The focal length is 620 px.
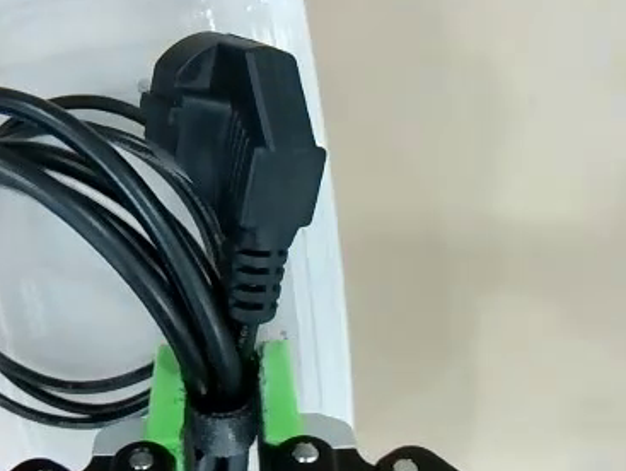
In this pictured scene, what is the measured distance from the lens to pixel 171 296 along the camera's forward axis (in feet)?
0.416

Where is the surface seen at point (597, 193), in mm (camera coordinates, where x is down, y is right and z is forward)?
(-22, 159, 320)

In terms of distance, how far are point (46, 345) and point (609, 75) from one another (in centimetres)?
33.3

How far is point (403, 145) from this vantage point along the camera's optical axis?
0.984 feet

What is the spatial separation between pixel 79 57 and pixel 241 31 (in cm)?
7.7

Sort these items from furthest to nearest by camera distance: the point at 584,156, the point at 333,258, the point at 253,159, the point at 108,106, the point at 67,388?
the point at 584,156, the point at 67,388, the point at 108,106, the point at 333,258, the point at 253,159

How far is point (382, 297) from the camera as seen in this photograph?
318mm

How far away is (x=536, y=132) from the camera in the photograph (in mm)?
307

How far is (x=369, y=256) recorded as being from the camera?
1.022 feet

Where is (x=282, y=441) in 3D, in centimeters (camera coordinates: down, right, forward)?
(3.8, -0.5, 11.1)

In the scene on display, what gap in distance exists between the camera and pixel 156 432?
0.363ft

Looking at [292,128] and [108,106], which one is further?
[108,106]

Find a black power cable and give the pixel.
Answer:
[237, 135]

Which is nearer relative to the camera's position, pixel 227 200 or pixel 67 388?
pixel 227 200

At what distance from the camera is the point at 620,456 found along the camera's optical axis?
371 millimetres

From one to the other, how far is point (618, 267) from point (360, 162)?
6.63 inches

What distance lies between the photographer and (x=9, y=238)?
0.916 ft

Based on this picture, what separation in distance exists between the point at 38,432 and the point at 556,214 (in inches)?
12.10
